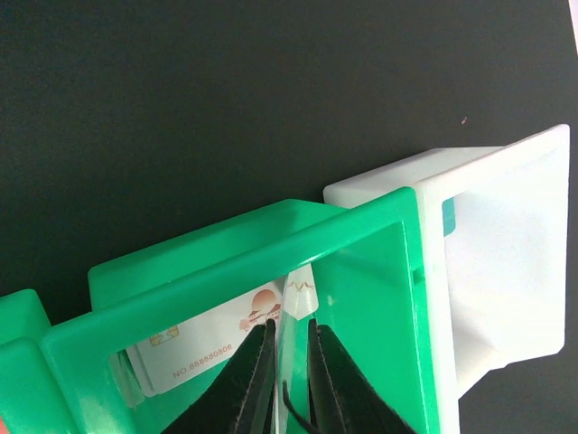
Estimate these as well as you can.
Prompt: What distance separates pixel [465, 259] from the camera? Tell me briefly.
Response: Maybe 25.2 cm.

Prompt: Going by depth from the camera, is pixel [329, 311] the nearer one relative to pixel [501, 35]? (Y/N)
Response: Y

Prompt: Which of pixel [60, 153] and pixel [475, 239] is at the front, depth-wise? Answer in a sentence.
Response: It looks like pixel [60, 153] is nearer.

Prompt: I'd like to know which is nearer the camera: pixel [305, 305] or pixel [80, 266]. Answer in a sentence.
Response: The nearer one is pixel [80, 266].

